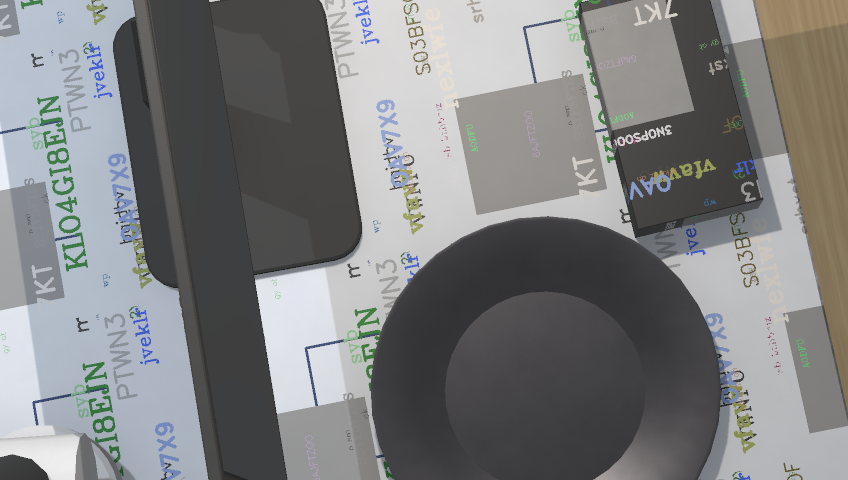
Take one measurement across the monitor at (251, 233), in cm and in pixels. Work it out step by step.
True size ≈ 17.0 cm
Edges: (144, 250), (360, 216)
Apparent size = √((360 − 144)² + (250 − 216)²) = 219 px
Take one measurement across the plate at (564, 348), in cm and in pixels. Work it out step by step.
True size ≈ 25.6 cm
Edges: (376, 348), (714, 348)
Apparent size = 714 − 376 = 338 px
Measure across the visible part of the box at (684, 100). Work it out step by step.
True size ≈ 10.0 cm
Edges: (605, 121), (733, 88)
Apparent size = √((733 − 605)² + (121 − 88)²) = 132 px
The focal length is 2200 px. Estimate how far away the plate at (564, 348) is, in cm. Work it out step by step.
Depth = focal length × true size ÷ apparent size = 2200 × 25.6 ÷ 338 = 166.6 cm
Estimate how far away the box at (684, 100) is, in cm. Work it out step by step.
Depth = focal length × true size ÷ apparent size = 2200 × 10.0 ÷ 132 = 166.7 cm
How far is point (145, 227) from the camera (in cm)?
171.1
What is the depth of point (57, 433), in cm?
166.4
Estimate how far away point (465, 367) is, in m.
1.688
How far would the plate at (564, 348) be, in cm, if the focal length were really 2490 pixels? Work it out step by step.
Depth = focal length × true size ÷ apparent size = 2490 × 25.6 ÷ 338 = 188.6 cm
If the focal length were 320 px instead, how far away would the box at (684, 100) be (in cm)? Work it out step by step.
Depth = focal length × true size ÷ apparent size = 320 × 10.0 ÷ 132 = 24.2 cm
